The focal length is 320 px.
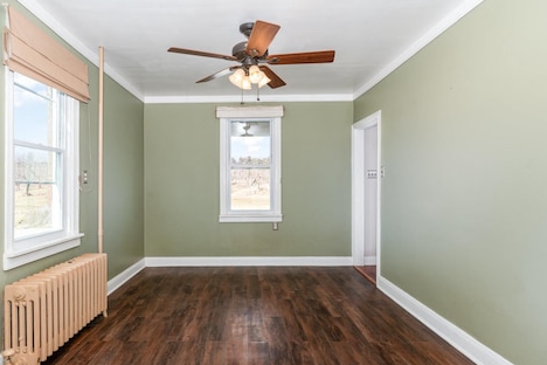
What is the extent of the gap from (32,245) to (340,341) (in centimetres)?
246

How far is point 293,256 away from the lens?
16.2ft

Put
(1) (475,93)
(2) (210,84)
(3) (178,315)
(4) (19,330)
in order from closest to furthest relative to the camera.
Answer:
(4) (19,330), (1) (475,93), (3) (178,315), (2) (210,84)

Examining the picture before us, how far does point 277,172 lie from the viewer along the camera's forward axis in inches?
194

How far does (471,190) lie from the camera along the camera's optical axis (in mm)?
2464

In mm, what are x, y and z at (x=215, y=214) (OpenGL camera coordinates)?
(-895, -487, -4850)

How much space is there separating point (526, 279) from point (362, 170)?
303cm

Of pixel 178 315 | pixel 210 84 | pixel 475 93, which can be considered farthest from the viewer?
pixel 210 84

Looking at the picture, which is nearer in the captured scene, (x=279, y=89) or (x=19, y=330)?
(x=19, y=330)

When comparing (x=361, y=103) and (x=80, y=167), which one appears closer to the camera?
(x=80, y=167)

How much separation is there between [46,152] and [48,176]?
0.64 ft

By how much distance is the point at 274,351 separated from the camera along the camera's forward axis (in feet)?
7.89

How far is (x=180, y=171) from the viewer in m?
4.81

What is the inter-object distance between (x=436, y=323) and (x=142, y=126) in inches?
168

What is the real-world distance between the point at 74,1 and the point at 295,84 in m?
2.77

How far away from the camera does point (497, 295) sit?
2.23m

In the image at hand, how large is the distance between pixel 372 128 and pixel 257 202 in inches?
80.9

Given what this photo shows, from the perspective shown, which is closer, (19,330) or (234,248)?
(19,330)

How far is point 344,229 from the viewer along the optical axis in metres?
5.01

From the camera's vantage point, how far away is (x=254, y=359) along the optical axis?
7.47 feet

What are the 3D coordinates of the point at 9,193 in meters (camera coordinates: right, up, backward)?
(-1.71, -0.07, -1.93)

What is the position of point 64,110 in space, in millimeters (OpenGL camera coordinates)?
(-1829, 629, -2664)

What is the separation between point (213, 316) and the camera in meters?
3.00
